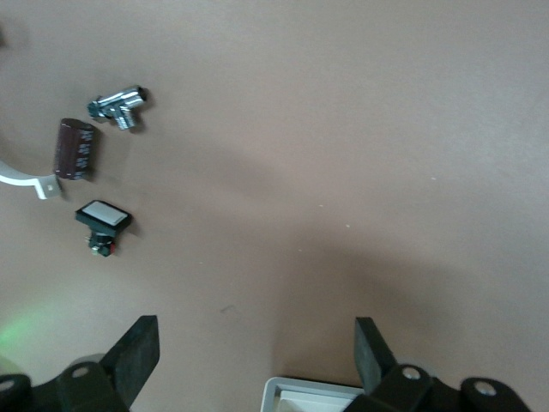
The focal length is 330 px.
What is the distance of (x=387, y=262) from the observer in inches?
14.13

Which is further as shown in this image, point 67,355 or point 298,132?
point 67,355

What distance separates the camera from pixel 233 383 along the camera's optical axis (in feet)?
1.482

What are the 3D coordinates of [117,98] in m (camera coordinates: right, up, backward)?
(-0.158, 0.110, -0.327)

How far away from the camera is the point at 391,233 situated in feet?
1.141

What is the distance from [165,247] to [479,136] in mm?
354

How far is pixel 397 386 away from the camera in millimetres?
99

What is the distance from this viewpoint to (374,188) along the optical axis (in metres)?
0.336

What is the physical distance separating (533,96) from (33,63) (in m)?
0.491

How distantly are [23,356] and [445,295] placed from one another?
602 millimetres

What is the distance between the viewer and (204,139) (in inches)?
13.69

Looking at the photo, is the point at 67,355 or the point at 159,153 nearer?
the point at 159,153

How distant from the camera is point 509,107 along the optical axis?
0.293 meters

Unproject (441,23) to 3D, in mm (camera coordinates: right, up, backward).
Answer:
(140, 159, -281)

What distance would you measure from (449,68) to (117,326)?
1.623ft

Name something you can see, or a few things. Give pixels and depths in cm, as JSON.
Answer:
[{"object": "white-capped switch", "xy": [103, 219], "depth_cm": 36.6}, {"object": "brown cylinder", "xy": [75, 148], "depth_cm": 35.0}]

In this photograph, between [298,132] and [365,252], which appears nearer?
[298,132]

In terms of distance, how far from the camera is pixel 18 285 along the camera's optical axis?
0.457 meters
